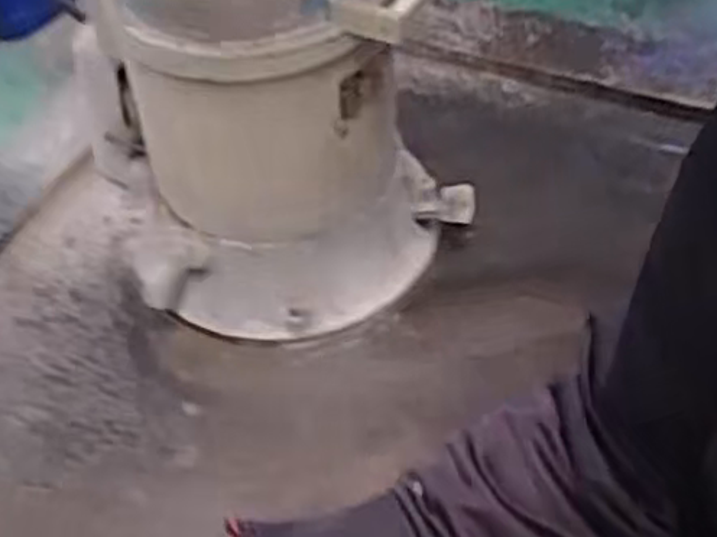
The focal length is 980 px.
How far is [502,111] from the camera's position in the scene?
2169mm

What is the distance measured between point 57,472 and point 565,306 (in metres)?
0.937

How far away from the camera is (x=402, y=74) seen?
7.255 feet

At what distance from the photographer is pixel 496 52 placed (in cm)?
231.1

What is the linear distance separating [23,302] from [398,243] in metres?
0.723

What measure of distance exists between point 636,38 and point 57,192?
1.398 meters

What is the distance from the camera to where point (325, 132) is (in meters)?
1.578

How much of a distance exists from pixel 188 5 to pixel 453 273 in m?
0.750

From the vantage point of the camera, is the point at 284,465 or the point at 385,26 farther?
the point at 284,465

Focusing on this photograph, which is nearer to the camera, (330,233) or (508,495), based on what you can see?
(508,495)

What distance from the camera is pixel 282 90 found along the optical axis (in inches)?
57.54

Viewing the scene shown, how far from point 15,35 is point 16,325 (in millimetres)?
1117

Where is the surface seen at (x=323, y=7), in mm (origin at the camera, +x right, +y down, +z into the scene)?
(-53, -378, 1400)

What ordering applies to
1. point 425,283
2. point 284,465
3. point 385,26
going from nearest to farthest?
1. point 385,26
2. point 284,465
3. point 425,283

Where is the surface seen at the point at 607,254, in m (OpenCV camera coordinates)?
(0.460, -0.029, 1.885)

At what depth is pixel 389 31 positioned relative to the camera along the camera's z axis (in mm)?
1410

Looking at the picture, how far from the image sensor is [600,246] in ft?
6.224

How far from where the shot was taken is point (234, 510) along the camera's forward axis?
1.574 metres

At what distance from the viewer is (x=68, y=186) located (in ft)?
6.596

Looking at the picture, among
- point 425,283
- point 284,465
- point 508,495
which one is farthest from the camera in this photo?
point 425,283

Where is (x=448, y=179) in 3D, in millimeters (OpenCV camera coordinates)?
(174, -178, 1952)

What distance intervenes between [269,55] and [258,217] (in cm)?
32.8
